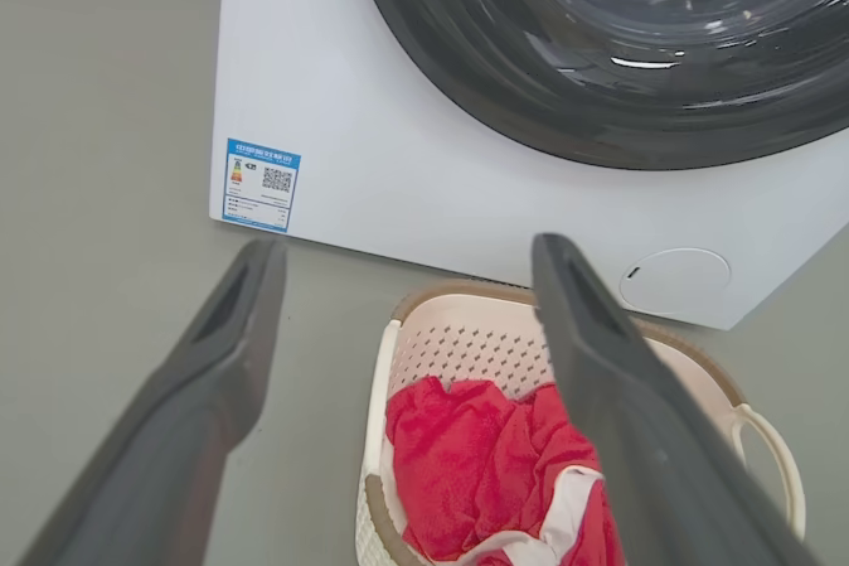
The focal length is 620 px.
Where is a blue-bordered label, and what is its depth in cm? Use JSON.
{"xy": [261, 167], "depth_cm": 64.7}
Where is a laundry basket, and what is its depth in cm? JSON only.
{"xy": [462, 334], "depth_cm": 57.0}
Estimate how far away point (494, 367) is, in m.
0.601
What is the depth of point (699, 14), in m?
0.501
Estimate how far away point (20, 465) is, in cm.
46.7
